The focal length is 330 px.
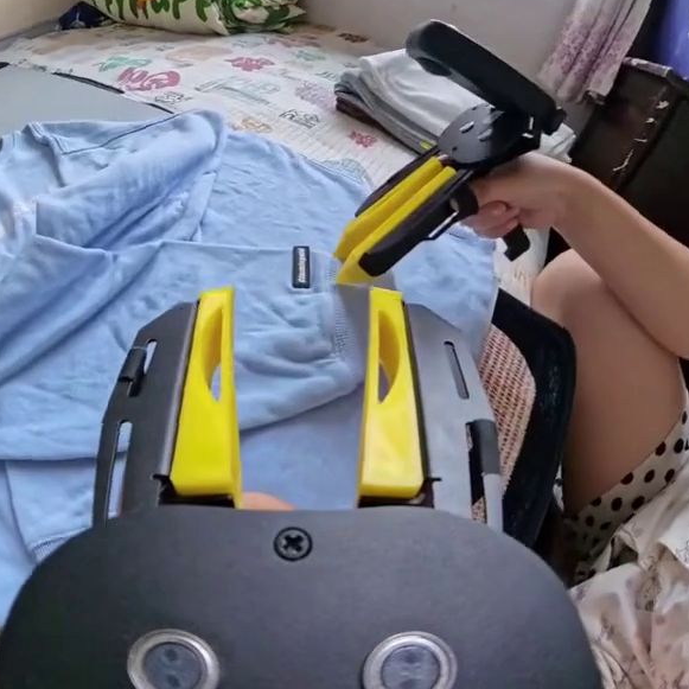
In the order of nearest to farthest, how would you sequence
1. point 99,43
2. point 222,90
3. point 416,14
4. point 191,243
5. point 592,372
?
point 191,243 < point 592,372 < point 222,90 < point 99,43 < point 416,14

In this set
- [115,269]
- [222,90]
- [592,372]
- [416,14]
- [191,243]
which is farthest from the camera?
[416,14]

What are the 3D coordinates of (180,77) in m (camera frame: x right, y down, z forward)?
(-0.586, -0.963, 0.852)

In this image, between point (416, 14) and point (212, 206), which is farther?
point (416, 14)

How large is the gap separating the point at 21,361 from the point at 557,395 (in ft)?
2.703

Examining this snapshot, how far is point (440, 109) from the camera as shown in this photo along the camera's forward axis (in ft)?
2.636

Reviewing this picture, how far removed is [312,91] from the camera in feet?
3.113

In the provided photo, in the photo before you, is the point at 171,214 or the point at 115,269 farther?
the point at 171,214

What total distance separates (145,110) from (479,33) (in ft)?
6.741

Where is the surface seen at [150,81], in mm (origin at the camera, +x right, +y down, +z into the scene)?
(-688, -927, 801)

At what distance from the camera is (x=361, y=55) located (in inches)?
57.90

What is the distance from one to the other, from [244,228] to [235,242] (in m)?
0.040

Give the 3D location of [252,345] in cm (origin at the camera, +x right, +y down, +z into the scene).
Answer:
(-11.6, 0.3, 40.9)

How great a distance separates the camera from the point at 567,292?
62.1 centimetres

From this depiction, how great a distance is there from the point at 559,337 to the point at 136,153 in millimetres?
843

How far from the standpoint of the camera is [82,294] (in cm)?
37.2

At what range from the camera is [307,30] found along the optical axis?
163.6cm

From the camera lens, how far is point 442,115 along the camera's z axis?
80.2 cm

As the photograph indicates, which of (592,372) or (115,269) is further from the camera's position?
(592,372)

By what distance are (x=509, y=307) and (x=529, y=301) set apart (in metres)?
0.110

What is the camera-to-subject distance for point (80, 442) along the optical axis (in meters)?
0.304

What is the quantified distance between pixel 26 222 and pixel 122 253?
0.270 meters

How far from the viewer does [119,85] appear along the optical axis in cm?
75.1
